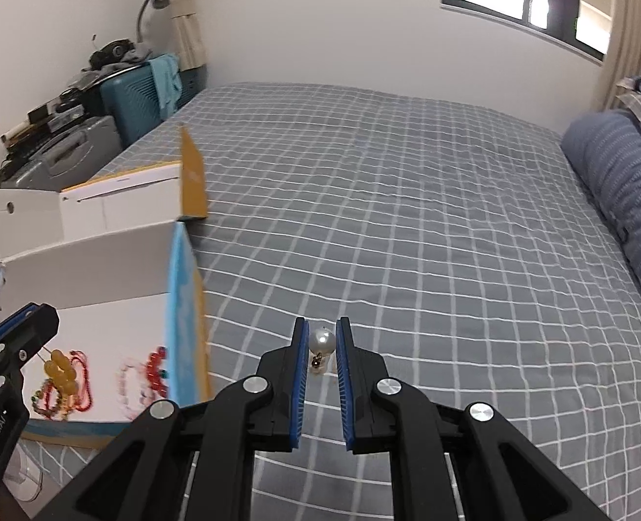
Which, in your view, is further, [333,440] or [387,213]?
[387,213]

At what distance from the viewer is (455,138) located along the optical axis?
2.591 ft

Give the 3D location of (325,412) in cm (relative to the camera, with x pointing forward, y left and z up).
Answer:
(28.4, -0.5, -15.8)

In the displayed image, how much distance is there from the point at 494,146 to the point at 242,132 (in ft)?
2.569

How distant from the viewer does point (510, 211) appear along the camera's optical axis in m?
0.564

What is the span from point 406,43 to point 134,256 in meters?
1.070

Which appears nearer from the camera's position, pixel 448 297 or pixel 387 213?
pixel 448 297

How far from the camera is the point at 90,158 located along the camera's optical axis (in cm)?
70.8

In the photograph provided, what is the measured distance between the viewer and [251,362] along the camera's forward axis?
1.052 ft

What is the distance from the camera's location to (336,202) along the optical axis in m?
0.567

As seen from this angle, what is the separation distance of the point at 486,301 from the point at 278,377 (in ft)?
1.297

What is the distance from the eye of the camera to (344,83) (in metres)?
1.010

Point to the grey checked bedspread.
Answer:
(415, 228)

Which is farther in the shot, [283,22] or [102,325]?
[283,22]

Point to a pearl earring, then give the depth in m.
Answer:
(320, 340), 0.118 m

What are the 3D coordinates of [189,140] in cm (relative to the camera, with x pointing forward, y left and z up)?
(37.9, 18.9, 17.2)

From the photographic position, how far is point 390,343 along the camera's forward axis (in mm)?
341

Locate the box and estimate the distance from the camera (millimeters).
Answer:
[82, 268], 317 millimeters

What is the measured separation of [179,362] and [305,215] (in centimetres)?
36.9

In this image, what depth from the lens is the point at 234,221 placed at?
52.1 cm
